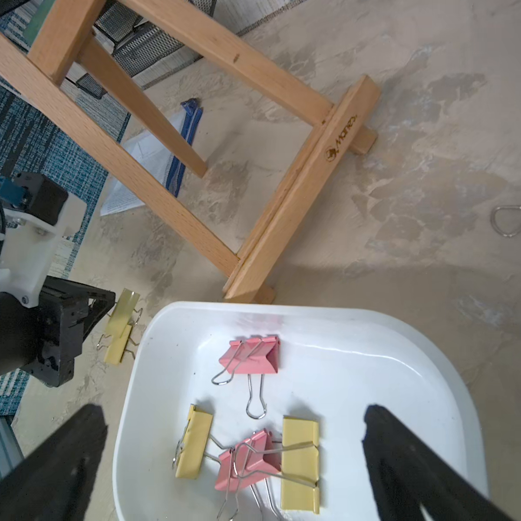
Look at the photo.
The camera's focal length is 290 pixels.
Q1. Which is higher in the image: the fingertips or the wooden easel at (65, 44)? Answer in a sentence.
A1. In the image, the wooden easel at (65, 44) appears higher than the fingertips.

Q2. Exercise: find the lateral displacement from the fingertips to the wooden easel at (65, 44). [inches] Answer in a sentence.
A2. To be in line with the wooden easel at (65, 44), the fingertips should slide 4.2 inches to the left.

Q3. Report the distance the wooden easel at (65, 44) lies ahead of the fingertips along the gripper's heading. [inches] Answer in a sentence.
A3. The approach depth from the fingertips to the wooden easel at (65, 44) is about 6.1 inches.

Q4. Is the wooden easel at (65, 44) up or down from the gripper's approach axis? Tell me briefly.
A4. Move the gripper up.

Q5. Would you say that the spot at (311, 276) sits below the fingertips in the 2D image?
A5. No.

